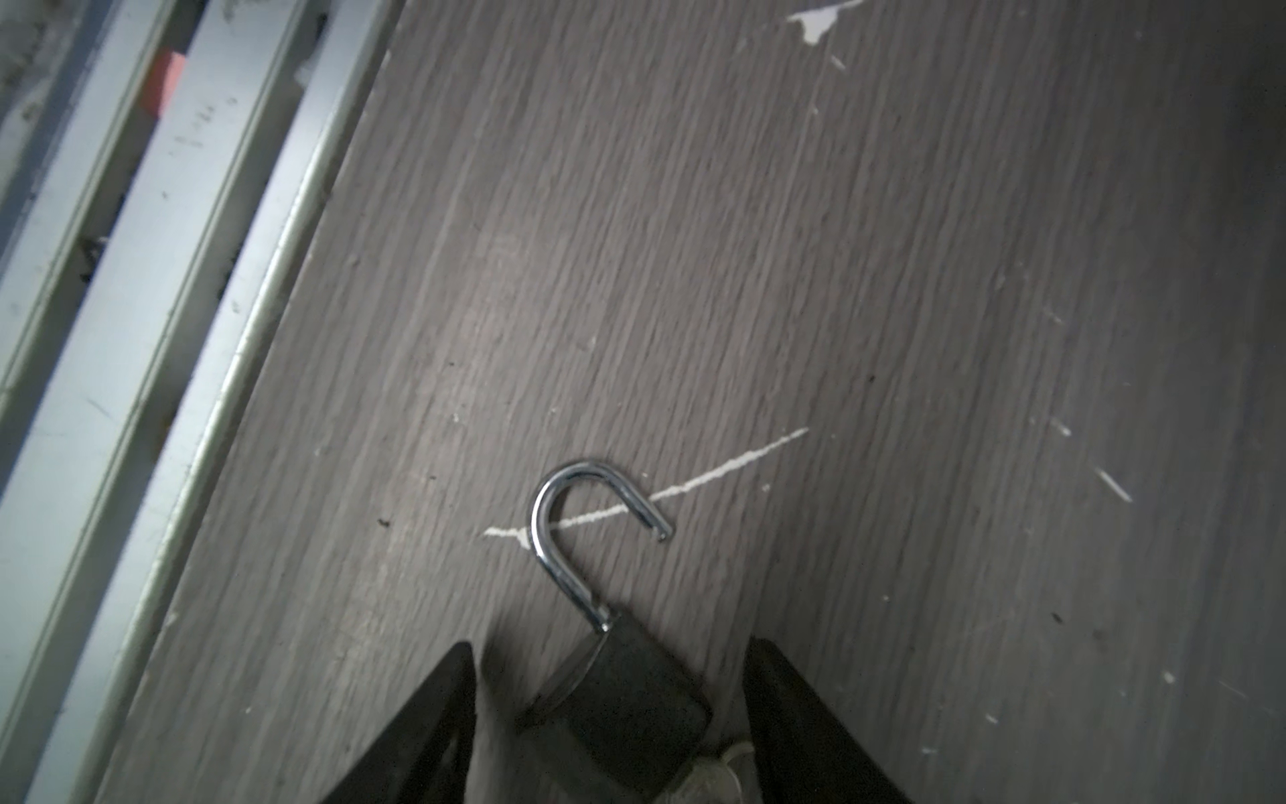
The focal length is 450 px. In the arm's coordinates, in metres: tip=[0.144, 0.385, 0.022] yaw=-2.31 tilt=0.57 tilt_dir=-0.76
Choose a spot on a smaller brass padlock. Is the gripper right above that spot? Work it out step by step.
Smaller brass padlock: pixel (613, 724)
Spot straight below the gripper: (609, 663)
Error right in the picture ≈ 0.001 m
Error up in the picture ≈ -0.010 m
Picture right, in the arm's axes = (cos(yaw), sin(yaw)) = (cos(-2.31), sin(-2.31)) = (-0.674, -0.739)
Picture up, in the arm's axes = (-sin(yaw), cos(yaw)) = (0.739, -0.674)
Move = error right × picture right + error up × picture up = 0.001 × (-0.674, -0.739) + (-0.010) × (0.739, -0.674) = (-0.008, 0.006) m
New position = tip + move = (0.144, 0.385) + (-0.008, 0.006) = (0.136, 0.391) m
Distance to move = √((-0.008)² + 0.006²) = 0.010 m
Lined up (within 0.02 m)? 0.010 < 0.02, so yes
